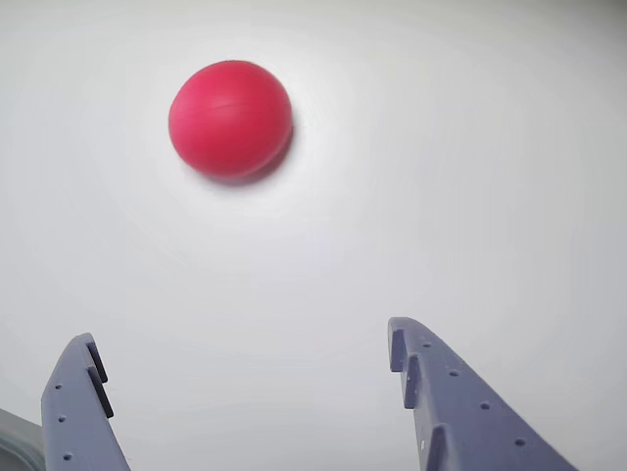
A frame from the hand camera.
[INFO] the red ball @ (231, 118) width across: 5.8 cm
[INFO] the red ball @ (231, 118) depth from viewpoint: 22.4 cm
